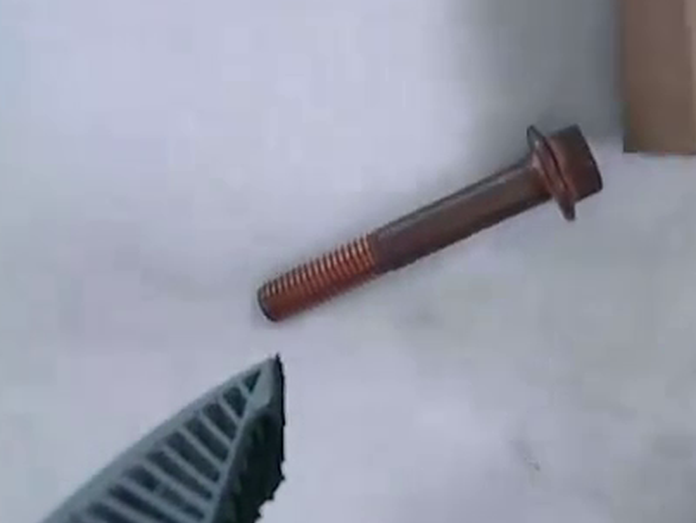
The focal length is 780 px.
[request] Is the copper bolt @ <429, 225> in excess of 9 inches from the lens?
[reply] No.
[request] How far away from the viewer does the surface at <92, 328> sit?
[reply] 0.195 meters.
